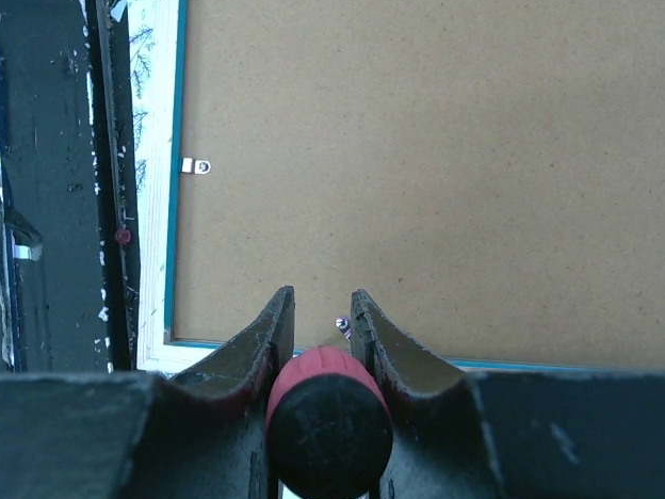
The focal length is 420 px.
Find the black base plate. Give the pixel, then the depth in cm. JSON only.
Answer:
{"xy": [53, 206], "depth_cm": 24.6}

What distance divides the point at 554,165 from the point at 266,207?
0.15 m

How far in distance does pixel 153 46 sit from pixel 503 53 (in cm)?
19.5

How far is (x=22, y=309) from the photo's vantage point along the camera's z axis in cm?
24.7

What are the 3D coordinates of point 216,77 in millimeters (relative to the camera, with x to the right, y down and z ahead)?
(-64, -95, 229)

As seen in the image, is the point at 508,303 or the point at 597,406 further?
the point at 508,303

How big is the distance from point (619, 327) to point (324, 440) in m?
0.19

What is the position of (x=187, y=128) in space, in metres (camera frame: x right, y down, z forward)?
(-0.081, -0.068, 0.232)

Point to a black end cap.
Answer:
[328, 414]

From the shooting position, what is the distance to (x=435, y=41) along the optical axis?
214mm

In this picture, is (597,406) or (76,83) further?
(76,83)

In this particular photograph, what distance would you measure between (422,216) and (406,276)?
1.24 inches

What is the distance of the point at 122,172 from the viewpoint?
24.8cm

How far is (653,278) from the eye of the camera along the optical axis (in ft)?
0.65

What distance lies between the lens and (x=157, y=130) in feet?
0.76

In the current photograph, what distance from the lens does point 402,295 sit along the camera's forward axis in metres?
0.21

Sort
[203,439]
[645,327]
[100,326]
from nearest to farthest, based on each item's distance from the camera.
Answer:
[203,439], [645,327], [100,326]

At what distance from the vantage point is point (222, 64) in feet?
0.75

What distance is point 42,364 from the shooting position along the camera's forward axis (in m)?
0.24
